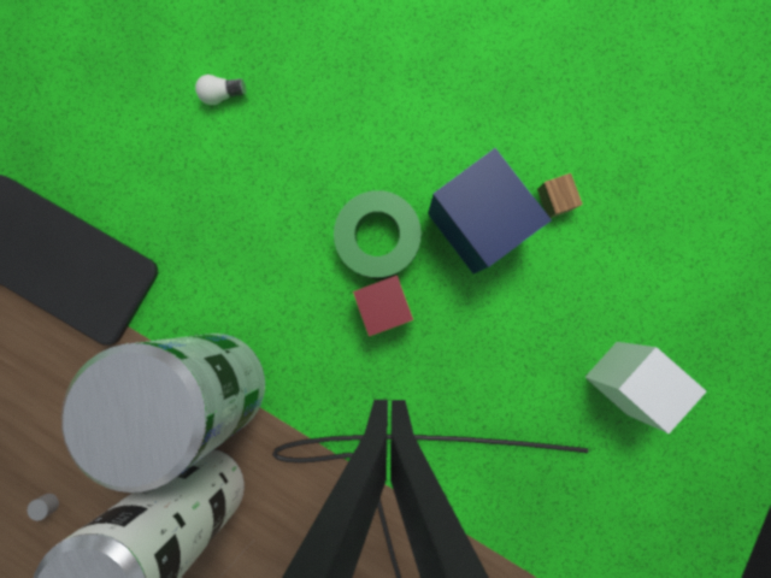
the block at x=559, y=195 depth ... 12.5 in
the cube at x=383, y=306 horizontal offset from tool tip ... Left: 0.2 in
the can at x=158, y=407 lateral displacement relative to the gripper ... Left: 4.5 in
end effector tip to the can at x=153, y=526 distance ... 6.2 in
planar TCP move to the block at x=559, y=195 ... Right: 4.6 in, up: 1.9 in
